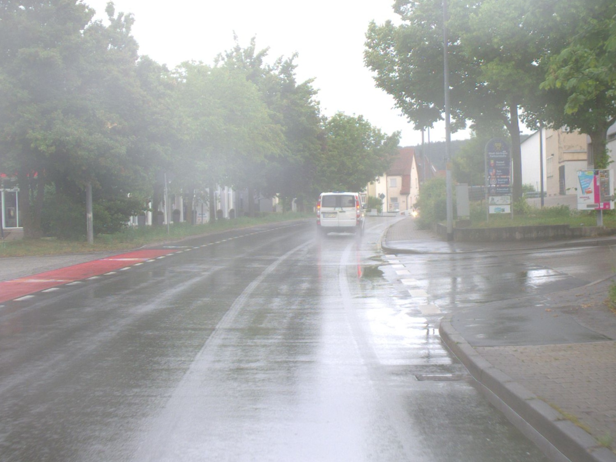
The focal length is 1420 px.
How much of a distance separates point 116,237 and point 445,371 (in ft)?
110

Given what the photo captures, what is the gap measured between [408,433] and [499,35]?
30.5m

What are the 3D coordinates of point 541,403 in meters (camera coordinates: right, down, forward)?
(1.62, 1.19, 9.87)

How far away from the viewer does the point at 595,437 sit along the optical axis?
328 inches

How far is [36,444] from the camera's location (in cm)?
886

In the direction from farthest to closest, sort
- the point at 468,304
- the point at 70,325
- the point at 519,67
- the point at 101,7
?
1. the point at 101,7
2. the point at 70,325
3. the point at 519,67
4. the point at 468,304

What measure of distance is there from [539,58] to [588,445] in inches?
1367

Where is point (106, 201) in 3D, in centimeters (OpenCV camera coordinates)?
(-648, -94, 4548)

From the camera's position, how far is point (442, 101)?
44.6m

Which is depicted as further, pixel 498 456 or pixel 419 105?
pixel 419 105

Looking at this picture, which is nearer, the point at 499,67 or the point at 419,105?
the point at 499,67

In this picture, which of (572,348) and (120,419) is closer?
(120,419)

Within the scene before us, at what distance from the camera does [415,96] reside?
4381cm

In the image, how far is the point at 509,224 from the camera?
3965 cm

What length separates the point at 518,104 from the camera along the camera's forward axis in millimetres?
39062

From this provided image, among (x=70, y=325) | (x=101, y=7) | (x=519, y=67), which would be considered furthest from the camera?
(x=101, y=7)

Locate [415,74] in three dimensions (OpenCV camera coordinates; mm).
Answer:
(3310, -4805, 43651)

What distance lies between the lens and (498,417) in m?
10.2

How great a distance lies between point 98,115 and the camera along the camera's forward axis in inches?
1643

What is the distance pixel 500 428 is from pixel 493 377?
203 cm

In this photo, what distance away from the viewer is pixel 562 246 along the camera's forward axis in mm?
34755

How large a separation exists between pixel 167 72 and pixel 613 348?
3671 cm

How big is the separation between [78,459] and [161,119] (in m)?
36.2
